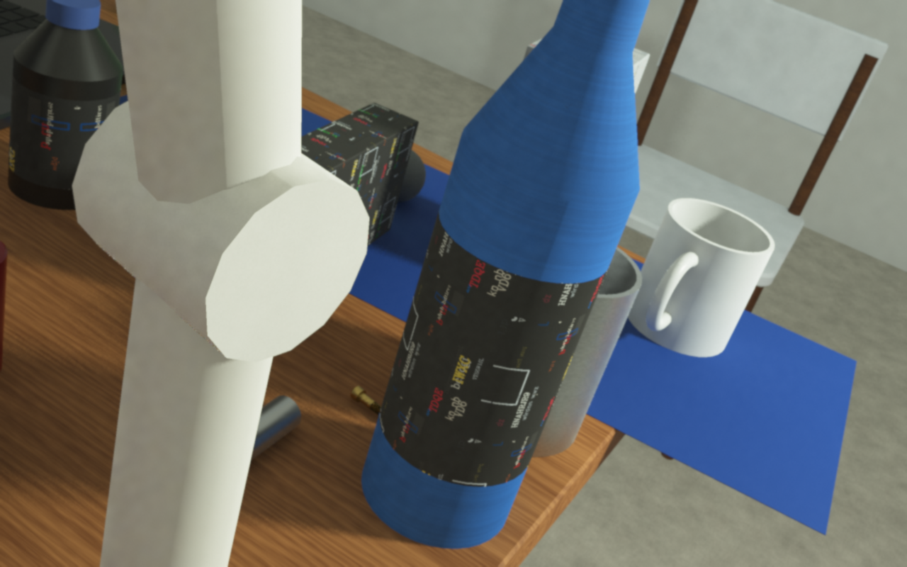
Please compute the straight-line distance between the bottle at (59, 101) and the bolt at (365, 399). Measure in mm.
258mm
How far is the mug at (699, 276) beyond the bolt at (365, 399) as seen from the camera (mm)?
118mm
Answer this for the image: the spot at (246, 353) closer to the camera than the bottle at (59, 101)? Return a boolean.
true
